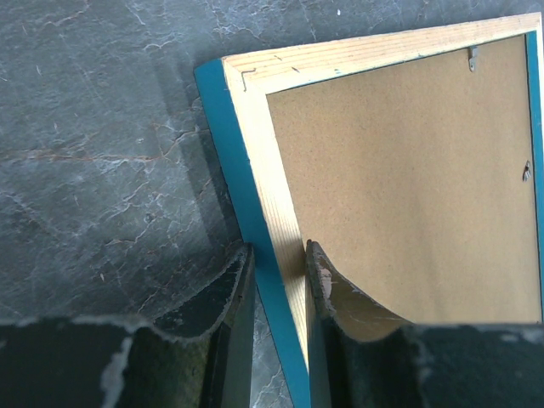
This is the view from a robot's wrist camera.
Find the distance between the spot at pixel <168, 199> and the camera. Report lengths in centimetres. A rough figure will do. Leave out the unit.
13

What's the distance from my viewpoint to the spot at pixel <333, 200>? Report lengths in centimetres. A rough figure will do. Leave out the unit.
17

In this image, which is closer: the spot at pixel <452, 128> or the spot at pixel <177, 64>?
spot at pixel <177, 64>

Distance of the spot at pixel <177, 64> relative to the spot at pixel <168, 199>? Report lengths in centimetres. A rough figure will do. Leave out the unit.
5

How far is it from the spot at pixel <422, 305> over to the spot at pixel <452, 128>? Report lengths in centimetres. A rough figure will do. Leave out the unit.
12

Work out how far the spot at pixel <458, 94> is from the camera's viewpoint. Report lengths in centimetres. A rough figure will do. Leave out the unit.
24

